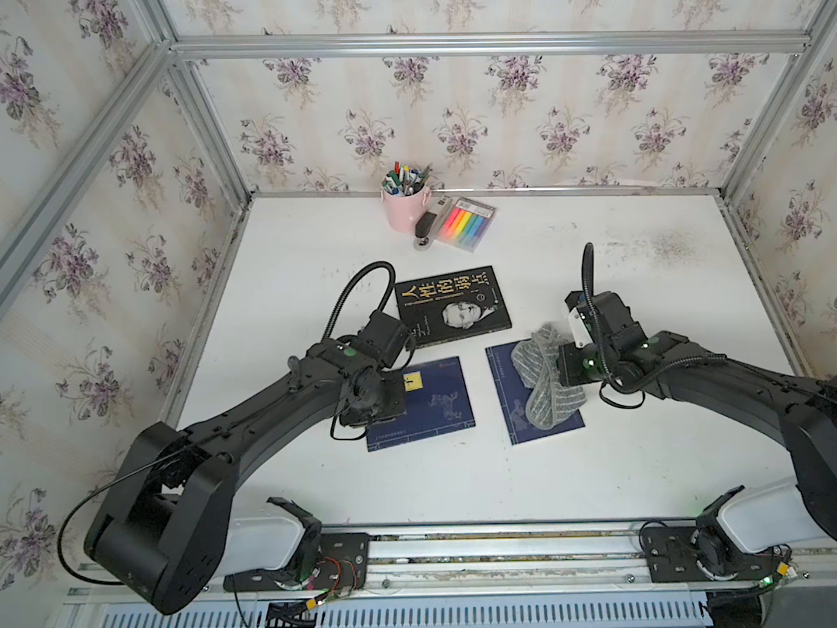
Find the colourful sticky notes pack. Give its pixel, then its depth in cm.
(465, 224), 116.5 cm
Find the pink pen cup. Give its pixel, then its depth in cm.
(403, 211), 112.7 cm
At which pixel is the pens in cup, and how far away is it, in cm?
(401, 180), 112.8 cm
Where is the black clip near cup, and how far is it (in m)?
(422, 240), 1.127 m
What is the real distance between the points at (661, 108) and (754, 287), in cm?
43.1
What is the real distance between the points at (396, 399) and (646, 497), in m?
0.43
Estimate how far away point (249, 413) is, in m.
0.49
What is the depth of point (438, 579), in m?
0.74
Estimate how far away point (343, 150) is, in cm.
118.3
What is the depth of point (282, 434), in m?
0.52
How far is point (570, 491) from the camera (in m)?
0.82
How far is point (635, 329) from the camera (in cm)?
71.5
